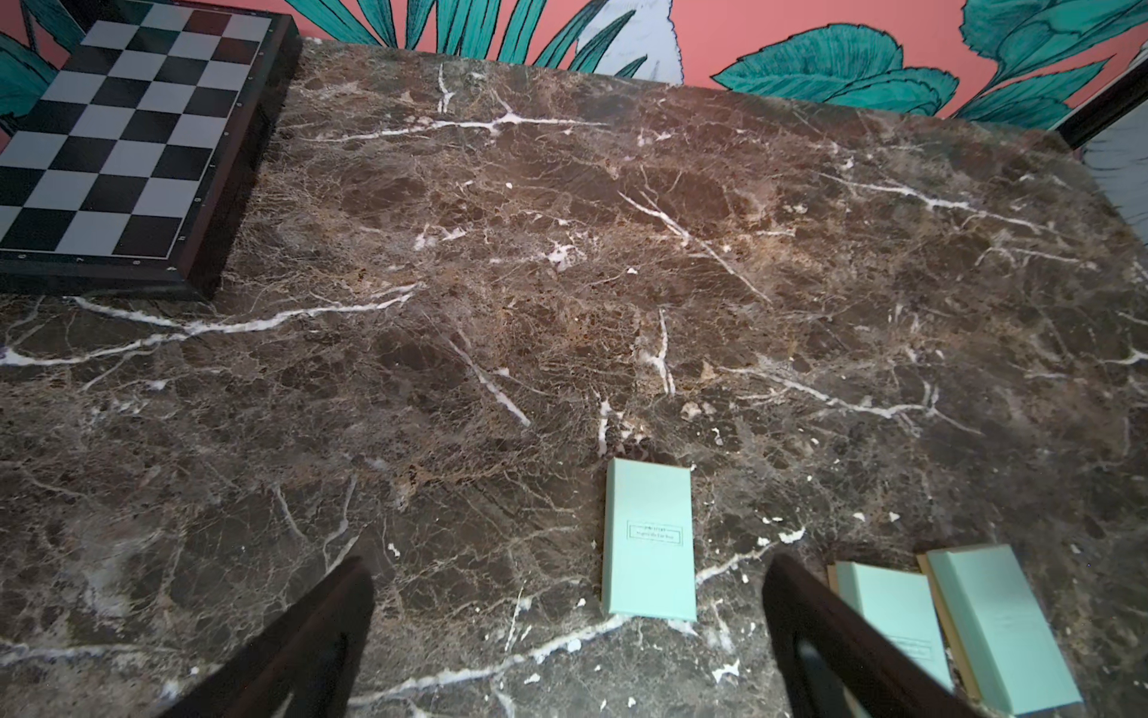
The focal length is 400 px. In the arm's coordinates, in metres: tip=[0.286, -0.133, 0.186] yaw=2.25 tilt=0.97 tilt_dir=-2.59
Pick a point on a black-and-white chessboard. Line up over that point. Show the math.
Black-and-white chessboard: at (121, 170)
Spot straight below the gripper: (514, 576)
Offset right in the image ≈ -0.296 m
Offset up in the image ≈ 0.243 m
Image right, in the arm's axes = (cos(yaw), sin(yaw)) = (cos(2.25), sin(2.25)) = (-0.628, 0.778)
Image up, in the arm's axes = (-sin(yaw), cos(yaw)) = (-0.778, -0.628)
Move = offset right × image right + offset up × image up = -0.296 × (-0.628, 0.778) + 0.243 × (-0.778, -0.628) = (-0.003, -0.383) m
New position = tip + move = (0.286, -0.133) + (-0.003, -0.383) = (0.283, -0.516) m
Distance to move = √((-0.003)² + (-0.383)²) = 0.383 m
Lined up to begin with (within 0.02 m)? 0.383 ≥ 0.02, so no
